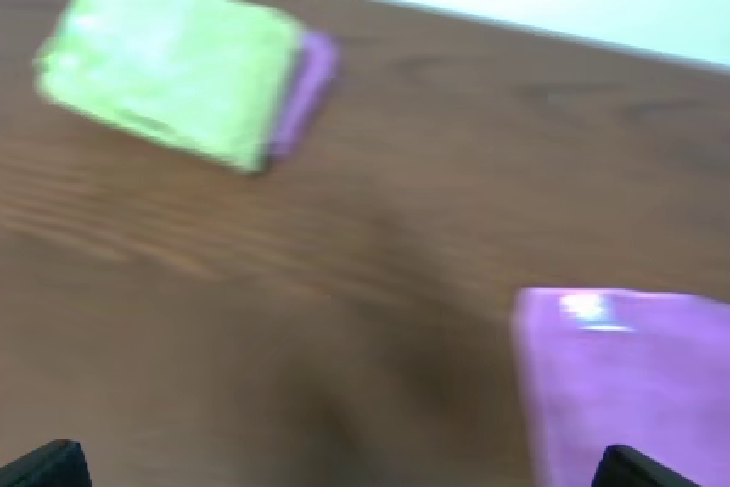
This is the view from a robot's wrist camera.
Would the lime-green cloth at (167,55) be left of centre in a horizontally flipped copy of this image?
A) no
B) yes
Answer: A)
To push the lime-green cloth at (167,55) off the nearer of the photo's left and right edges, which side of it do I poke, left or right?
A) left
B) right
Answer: B)
